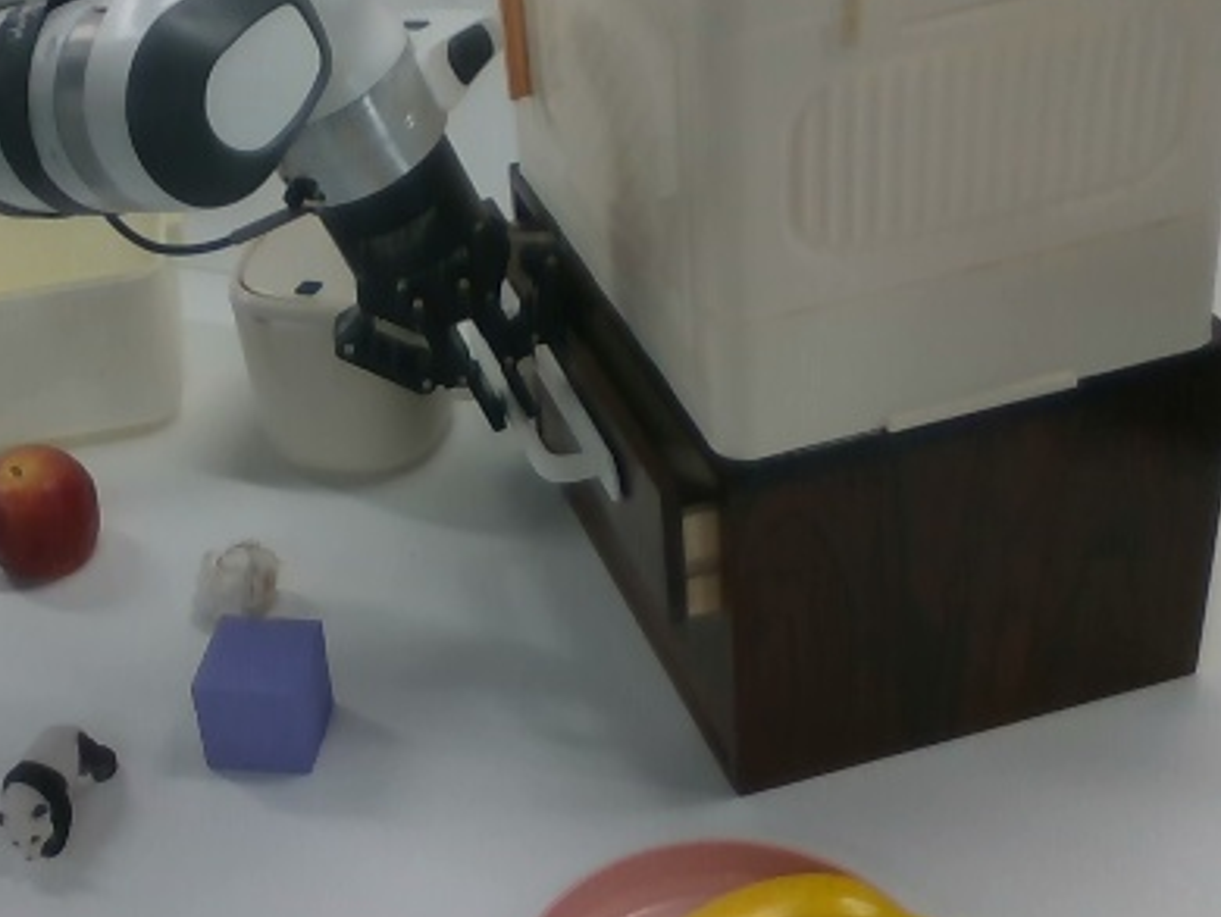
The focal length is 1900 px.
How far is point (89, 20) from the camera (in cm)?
79.5
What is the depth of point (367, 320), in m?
0.975
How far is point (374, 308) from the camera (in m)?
0.962
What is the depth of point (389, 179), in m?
0.883
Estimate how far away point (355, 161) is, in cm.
87.3
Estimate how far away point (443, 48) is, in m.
0.897
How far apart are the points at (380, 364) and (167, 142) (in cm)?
24.4
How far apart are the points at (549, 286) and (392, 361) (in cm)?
9.0
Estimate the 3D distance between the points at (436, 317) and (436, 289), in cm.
1.4
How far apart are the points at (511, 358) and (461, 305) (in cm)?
4.3
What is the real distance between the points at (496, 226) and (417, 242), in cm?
6.3
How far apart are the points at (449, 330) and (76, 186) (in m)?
0.238
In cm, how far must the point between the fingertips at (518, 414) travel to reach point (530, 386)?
2.5
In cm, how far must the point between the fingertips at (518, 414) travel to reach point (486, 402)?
2.8
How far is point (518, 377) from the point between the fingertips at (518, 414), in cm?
3.3
